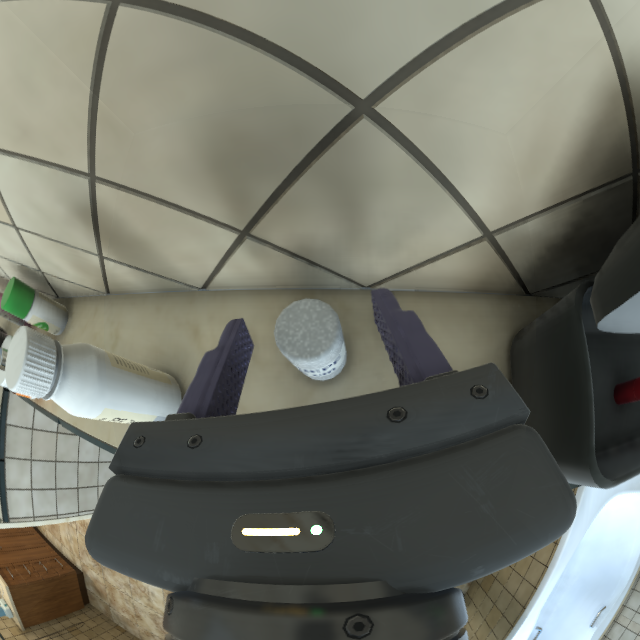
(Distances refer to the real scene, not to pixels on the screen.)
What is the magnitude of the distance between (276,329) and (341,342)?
36 millimetres

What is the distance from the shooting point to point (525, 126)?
0.066 metres

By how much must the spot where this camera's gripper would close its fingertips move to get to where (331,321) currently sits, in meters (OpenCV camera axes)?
(0.012, 0.001, -0.012)

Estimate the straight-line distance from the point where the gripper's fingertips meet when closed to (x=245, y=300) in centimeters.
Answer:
9.1

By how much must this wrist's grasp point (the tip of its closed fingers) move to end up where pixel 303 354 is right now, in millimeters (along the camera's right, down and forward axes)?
(-2, 18, -16)

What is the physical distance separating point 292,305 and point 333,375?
64 millimetres

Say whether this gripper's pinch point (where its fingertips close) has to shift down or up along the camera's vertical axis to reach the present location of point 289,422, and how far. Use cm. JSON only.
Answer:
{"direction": "down", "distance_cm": 2.5}

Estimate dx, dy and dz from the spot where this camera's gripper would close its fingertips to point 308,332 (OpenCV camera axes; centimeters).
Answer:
(0.0, 0.7, -1.2)

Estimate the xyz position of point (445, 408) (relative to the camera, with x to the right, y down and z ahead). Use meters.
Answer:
(0.028, 0.020, 0.055)

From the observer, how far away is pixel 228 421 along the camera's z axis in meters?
0.066

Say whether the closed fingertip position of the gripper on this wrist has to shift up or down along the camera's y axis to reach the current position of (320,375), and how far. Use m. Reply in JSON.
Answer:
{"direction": "down", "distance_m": 0.035}

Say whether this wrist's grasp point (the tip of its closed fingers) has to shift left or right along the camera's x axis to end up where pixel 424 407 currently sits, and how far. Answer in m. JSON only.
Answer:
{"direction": "right", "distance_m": 0.029}

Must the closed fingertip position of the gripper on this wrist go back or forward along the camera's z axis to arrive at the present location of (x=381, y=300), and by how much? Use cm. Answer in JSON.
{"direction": "back", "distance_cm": 2.0}

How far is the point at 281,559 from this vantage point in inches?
1.31

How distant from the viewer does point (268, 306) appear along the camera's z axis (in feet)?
0.714

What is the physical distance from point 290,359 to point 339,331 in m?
0.029

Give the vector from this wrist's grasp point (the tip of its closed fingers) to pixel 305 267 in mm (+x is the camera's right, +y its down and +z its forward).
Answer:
(-4, -36, 35)

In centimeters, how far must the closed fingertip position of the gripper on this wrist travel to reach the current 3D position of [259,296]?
8.4

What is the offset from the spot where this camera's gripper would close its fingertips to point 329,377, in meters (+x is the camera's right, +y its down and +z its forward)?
(0.012, 0.040, 0.032)

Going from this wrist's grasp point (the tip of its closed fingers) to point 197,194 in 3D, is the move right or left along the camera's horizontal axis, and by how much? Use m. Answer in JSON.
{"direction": "left", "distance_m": 0.058}
